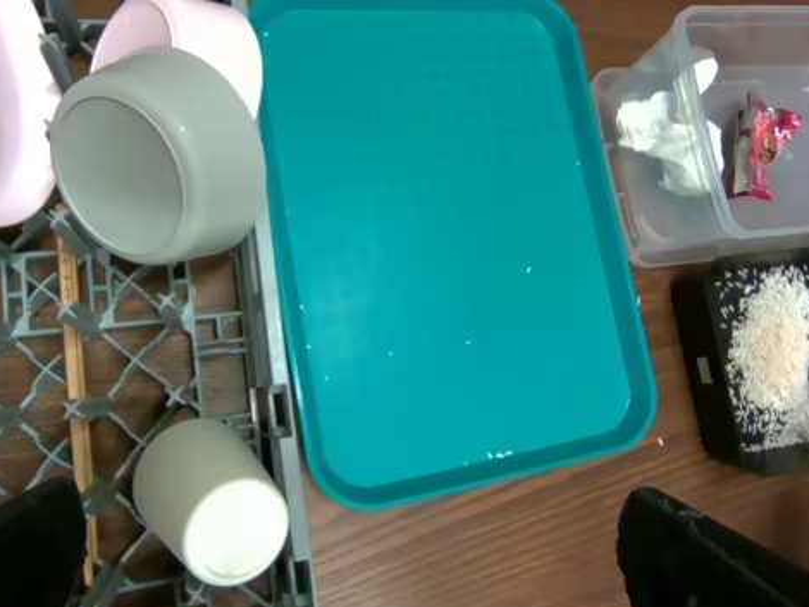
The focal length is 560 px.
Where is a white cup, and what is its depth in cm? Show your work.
Pixel: (209, 499)
Edge pixels: (166, 544), (258, 460)
Span in pixels = √((258 - 166)² + (544 - 460)²) = 125 px
Actual span ≈ 6.3 cm
Depth = focal length · actual span / span in pixels = 560 · 6.3 / 125 = 28.2 cm
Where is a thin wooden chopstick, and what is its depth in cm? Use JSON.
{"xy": [67, 260], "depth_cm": 35.8}
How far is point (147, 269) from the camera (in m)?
0.38
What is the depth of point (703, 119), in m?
0.41
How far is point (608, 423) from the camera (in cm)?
47.2
